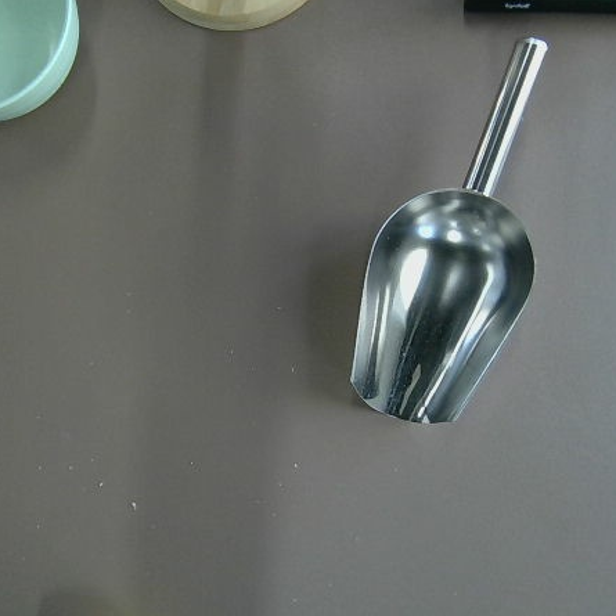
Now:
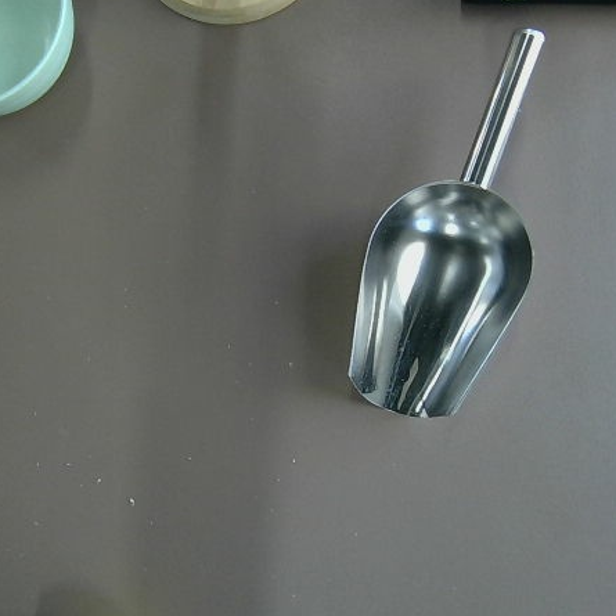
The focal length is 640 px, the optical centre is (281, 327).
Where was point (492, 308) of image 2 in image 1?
[494, 314]
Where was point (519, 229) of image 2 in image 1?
[521, 236]
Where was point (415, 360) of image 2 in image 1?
[418, 366]
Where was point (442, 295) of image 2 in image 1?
[444, 302]
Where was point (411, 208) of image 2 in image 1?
[414, 215]
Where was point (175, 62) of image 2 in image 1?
[179, 68]
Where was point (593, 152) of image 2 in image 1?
[594, 161]
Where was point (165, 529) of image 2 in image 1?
[167, 533]
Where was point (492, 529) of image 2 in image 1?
[492, 535]
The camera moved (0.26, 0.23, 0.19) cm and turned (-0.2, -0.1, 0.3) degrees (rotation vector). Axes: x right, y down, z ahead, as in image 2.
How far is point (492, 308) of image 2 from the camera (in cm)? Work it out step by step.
Match in image 1: (494, 314)
Lens distortion: small
Without the rotation = (494, 314) rotated by (0.2, 0.1, -0.3) degrees = (495, 311)
Disparity in x = 495 − 492 = 3 px, too small to triangulate
Depth ≈ 39.6 cm
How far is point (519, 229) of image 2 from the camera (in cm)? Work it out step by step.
Match in image 1: (521, 236)
Lens distortion: small
Without the rotation = (521, 236) rotated by (0.2, 0.1, -0.3) degrees = (522, 232)
Disparity in x = 522 − 519 = 3 px, too small to triangulate
Depth ≈ 37.8 cm
